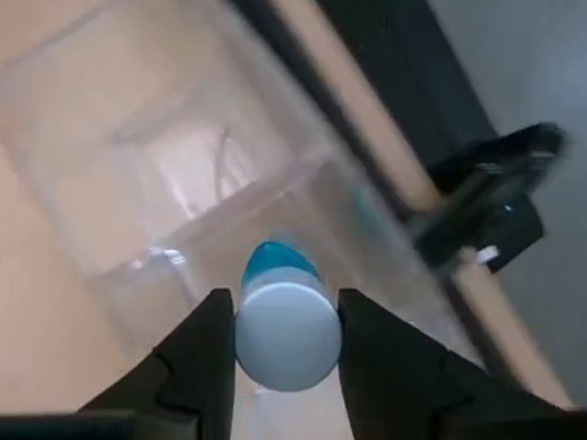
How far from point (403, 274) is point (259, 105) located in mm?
88

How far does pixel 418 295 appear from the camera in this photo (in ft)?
0.626

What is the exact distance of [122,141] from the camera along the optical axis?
0.192 metres

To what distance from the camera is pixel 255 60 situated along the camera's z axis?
18.8cm

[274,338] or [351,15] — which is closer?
[274,338]

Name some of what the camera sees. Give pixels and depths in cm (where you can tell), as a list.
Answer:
- white cap (288,330): 9.6 cm
- clear holder (141,157)

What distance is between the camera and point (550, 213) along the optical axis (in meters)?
1.025

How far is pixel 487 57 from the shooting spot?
1014mm

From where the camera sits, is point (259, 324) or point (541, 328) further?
point (541, 328)

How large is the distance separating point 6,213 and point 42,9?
0.279ft

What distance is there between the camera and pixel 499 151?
0.596 ft

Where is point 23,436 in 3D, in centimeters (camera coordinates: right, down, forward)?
(-1.9, 1.5, 3.2)

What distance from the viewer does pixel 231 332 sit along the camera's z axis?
8.8cm

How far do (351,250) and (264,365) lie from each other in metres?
0.107

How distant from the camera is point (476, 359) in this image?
18.8cm

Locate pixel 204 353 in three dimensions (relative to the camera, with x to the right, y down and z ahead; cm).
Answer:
(-1.3, 2.0, 7.1)

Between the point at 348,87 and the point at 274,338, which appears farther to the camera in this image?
the point at 348,87

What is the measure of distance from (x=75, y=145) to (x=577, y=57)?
43.32 inches
